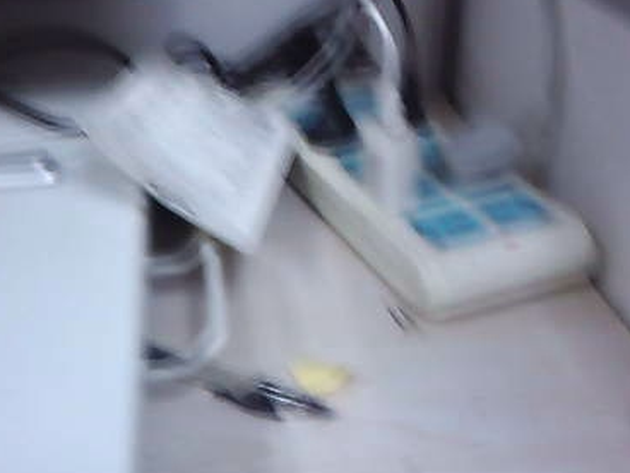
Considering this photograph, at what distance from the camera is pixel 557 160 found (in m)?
0.467

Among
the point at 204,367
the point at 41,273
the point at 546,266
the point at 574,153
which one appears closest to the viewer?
the point at 41,273

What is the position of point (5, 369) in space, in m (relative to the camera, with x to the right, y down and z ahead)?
(-0.112, 0.048, 0.272)

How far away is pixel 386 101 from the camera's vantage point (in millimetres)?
411

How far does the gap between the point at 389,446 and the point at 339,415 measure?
2.7 cm

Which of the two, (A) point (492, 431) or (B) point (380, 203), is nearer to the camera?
(A) point (492, 431)

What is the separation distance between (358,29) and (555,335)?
0.294 metres

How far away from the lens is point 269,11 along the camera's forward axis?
616mm

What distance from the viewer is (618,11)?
15.66 inches

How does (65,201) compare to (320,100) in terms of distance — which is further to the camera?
(320,100)

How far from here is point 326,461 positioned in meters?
0.314

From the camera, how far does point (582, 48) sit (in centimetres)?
43.4

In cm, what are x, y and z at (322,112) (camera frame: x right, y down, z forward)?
(0.4, -7.8, 50.1)

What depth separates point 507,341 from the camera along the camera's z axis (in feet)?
1.265

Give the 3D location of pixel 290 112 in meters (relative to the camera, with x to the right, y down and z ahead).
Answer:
(-0.017, -0.083, 0.530)

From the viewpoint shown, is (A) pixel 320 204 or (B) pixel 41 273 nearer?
(B) pixel 41 273

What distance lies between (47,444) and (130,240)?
130 mm

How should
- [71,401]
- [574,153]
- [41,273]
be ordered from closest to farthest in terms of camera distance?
[71,401] → [41,273] → [574,153]

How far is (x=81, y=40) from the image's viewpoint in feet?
1.908

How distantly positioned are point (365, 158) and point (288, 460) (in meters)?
0.183

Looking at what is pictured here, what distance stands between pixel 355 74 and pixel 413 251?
22.5 centimetres

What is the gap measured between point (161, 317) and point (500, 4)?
1.042ft

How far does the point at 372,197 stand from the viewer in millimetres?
435
